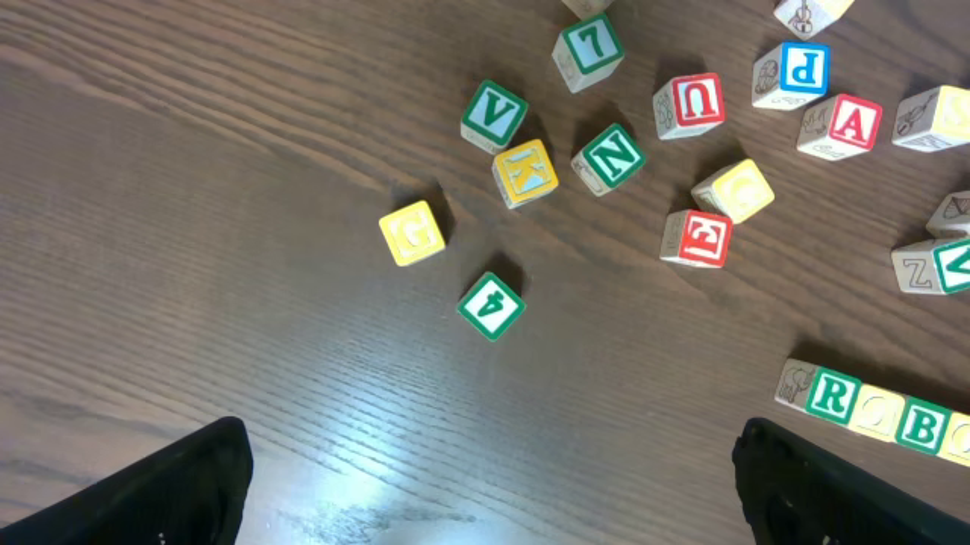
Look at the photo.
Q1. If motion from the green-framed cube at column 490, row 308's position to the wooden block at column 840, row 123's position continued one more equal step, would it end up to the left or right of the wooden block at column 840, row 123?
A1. Right

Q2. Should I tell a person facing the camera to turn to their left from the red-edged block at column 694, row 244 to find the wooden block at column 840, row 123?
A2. Yes

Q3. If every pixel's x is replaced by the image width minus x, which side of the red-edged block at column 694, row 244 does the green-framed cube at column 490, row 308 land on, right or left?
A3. Right

